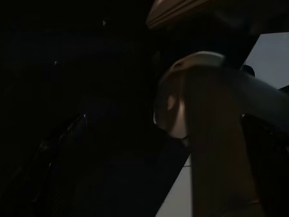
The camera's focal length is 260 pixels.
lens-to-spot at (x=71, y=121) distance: 0.105 m.
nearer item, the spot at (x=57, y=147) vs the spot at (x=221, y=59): The spot at (x=57, y=147).
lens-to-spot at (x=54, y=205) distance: 0.081 m.
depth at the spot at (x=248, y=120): 0.109 m.
